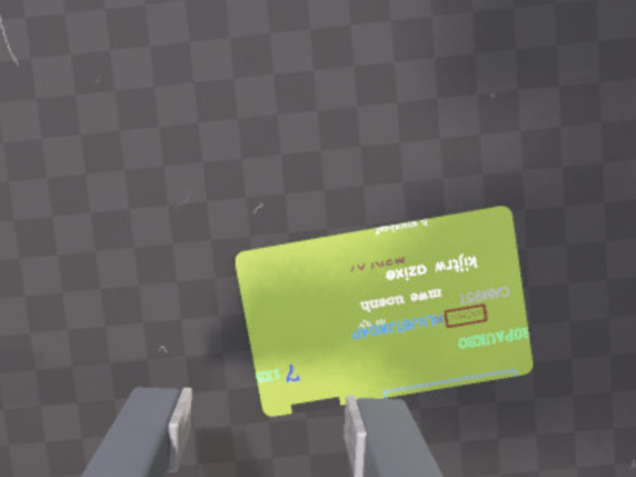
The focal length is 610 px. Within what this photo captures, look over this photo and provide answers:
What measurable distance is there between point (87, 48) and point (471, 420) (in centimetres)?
16.7

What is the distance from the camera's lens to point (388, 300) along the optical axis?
19.5 cm

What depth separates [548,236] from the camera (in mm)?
197

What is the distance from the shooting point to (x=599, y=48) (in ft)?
0.623

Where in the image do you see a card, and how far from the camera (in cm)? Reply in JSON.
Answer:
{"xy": [385, 311], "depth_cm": 19.5}

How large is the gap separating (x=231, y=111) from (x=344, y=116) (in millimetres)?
34

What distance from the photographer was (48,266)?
18.5cm

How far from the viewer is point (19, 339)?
0.187 metres

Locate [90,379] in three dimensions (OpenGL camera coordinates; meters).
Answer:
(-0.073, -0.045, -0.191)

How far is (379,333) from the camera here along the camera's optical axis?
0.643 ft

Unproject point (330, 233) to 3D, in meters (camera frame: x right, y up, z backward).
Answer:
(0.003, 0.002, -0.191)

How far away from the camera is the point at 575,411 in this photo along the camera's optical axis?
20.6 centimetres

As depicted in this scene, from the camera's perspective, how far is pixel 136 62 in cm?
17.8
